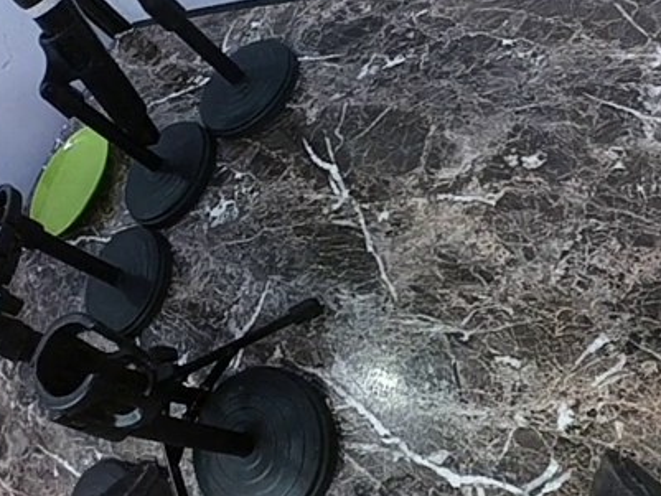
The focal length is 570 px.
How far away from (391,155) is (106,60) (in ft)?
0.794

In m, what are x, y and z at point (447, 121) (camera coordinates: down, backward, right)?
(-0.091, -0.394, 0.084)

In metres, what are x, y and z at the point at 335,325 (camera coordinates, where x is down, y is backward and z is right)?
(0.052, -0.377, 0.003)

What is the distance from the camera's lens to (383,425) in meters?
0.332

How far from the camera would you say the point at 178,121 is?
572 mm

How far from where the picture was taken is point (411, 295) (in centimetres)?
35.6

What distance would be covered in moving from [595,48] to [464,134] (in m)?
0.116

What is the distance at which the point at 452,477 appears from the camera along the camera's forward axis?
29.8cm

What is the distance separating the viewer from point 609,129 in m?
0.326

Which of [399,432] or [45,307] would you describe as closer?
[399,432]

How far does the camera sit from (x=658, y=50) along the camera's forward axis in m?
0.324

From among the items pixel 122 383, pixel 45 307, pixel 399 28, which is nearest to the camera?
pixel 122 383

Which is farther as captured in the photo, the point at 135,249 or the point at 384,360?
the point at 135,249

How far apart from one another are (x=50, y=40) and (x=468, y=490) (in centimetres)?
42.0

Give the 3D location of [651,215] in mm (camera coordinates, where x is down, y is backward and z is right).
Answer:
(-17, -292, 187)

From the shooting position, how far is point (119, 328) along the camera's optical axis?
0.467 metres

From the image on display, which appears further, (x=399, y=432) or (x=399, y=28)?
(x=399, y=28)

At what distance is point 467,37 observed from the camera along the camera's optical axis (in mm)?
416

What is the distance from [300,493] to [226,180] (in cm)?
27.9

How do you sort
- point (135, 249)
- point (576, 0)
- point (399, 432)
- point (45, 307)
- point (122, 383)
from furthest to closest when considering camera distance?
point (45, 307) → point (135, 249) → point (576, 0) → point (399, 432) → point (122, 383)

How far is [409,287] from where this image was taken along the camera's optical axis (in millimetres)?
360

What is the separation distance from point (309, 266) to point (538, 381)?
18.3 centimetres

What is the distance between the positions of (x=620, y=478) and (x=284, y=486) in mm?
277
